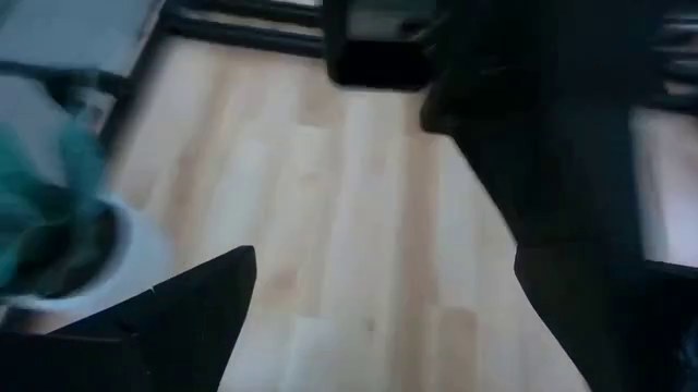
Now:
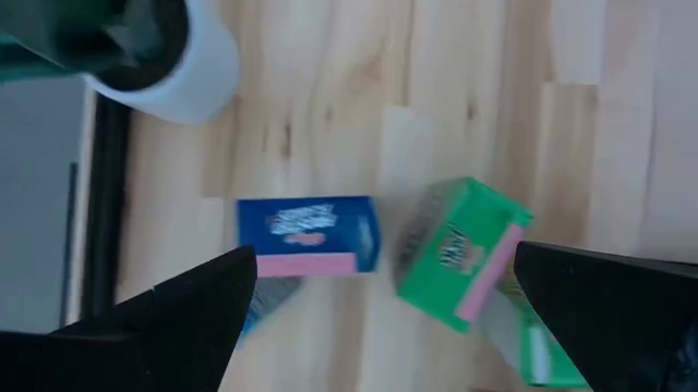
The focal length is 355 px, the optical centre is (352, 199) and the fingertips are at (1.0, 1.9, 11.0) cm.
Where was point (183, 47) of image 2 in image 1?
[108, 255]
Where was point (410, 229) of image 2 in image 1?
out of view
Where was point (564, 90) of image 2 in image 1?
[448, 314]
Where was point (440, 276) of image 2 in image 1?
out of view
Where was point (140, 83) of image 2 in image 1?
[65, 289]
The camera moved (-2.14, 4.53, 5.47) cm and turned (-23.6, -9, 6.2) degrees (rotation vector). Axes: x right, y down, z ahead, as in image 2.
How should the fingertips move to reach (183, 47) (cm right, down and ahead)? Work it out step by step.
Same point in image 1: (108, 255)
Lens distortion: small
Without the rotation = (108, 255) rotated by (23.6, 9, -6.2) degrees = (181, 129)
Disparity in y = 129 - 47 = 82 px
Pixels from centre = 129 - 199 = -70 px
Depth = (focal length * move down - pixels from centre * move ahead) / disparity = (355 * 4.53 - (-70) * 5.47) / 82 = (1608.15 - (-382.9)) / 82 = 1991.05 / 82 = 24.3 cm
Right of the camera: about -11.7 cm
Down from the camera: about -10.5 cm
From the fingertips = (right, down, depth) - fingertips = (-11.7, -10.5, 24.3) - (1.0, 1.9, 11.0) = (-12.7, -12.4, 13.3) cm
Between the fingers? no
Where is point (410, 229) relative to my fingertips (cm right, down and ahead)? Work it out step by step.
Same point in image 1: out of view, so can't triangulate
Depth by eye: about 28.9 cm
Right of the camera = (x - centre x) * depth / focal length = (410 - 352) * 28.9 / 355 = 4.7 cm
Down from the camera = (y - centre y) * depth / focal length = (229 - 199) * 28.9 / 355 = 2.4 cm
From the fingertips = (right, down, depth) - fingertips = (4.7, 2.4, 28.9) - (1.0, 1.9, 11.0) = (3.7, 0.5, 17.9) cm
Between the fingers? no
